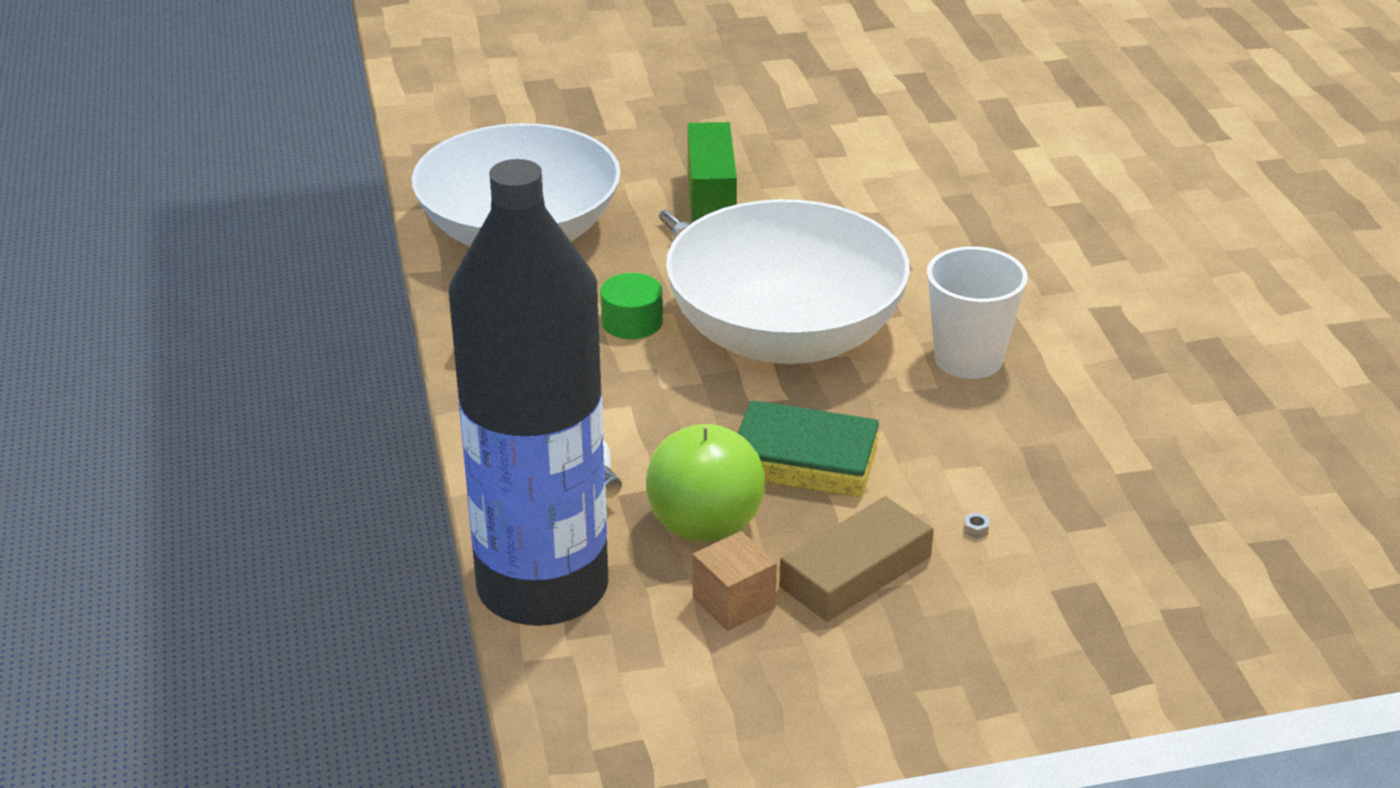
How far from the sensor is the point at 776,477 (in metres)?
1.366

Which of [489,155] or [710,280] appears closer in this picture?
[710,280]

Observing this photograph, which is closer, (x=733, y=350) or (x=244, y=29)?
(x=733, y=350)

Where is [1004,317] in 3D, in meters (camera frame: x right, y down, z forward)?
(0.224, -0.056, 1.435)

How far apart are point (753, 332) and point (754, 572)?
0.240 m

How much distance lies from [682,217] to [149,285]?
4.632ft

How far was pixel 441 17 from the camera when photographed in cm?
196.4

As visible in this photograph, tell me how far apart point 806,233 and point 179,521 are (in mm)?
1150

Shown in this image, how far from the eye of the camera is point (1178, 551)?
51.75 inches

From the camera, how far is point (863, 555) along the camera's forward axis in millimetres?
1271

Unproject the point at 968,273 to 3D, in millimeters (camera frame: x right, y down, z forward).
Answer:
(204, -92, 1482)

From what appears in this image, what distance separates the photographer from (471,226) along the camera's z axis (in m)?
1.545

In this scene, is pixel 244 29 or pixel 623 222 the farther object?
pixel 244 29

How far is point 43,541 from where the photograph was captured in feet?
7.808

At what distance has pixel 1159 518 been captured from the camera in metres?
1.342

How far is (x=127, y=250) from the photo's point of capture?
9.536 feet

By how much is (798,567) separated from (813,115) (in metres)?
0.654

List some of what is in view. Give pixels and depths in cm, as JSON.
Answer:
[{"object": "cylinder", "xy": [631, 305], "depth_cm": 149.6}, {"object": "cup", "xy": [970, 322], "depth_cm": 143.2}]
